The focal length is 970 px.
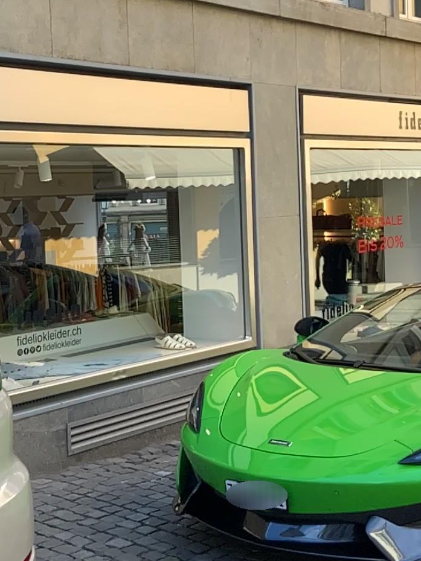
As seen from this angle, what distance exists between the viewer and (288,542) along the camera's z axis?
14.2 feet

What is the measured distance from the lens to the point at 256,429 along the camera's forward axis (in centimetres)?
419

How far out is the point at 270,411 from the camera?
431cm

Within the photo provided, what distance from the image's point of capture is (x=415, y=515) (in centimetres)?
393

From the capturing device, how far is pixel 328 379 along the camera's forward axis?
4.61 metres

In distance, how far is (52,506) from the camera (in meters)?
4.89
